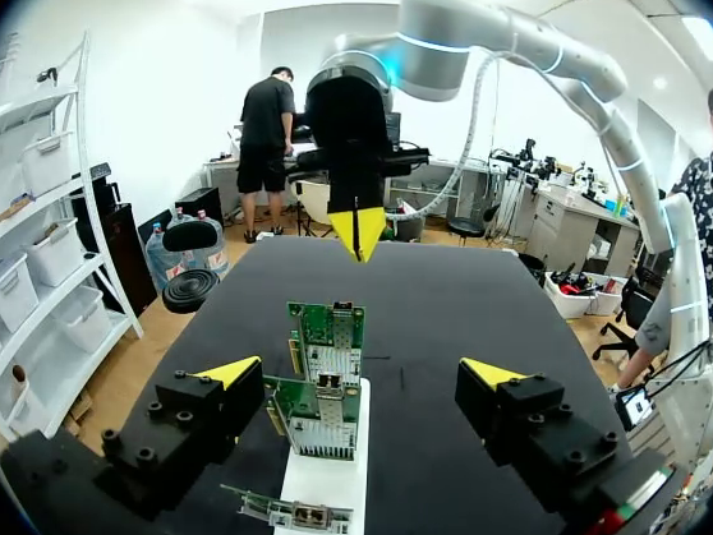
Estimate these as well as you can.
Operator: What depth would a depth sensor at the camera report for the spot at pixel [320, 211] (feet)? Answer in JSON.
Robot: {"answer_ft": 5.9}
Operator: Checking: how far is the spot at pixel [463, 281] from my camera right now (feet)? Answer in JSON.
Robot: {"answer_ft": 1.7}
Operator: As seen in the photo, which lies farther from the camera: the spot at pixel [197, 170] or the spot at pixel [237, 221]? Answer in JSON.
Robot: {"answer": "spot at pixel [237, 221]"}
Operator: What's the depth to the spot at pixel [222, 134] (feet)? Answer in JSON.
Robot: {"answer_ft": 8.4}
Operator: Estimate how far from the lens the spot at pixel [202, 114] is. I need it in feet. Answer in JSON.
Robot: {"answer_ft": 6.9}
Operator: dist the spot at pixel [537, 114] to the spot at pixel [197, 170] (feet)? Answer in JSON.
Robot: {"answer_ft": 12.2}
Operator: Checking: how far is the spot at pixel [537, 114] from my camera right now (feet)? Answer in JSON.
Robot: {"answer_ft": 6.9}
Operator: Could you work out the distance between the spot at pixel [320, 211] and the spot at pixel [222, 134] (feet)? Answer in JSON.
Robot: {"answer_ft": 6.2}
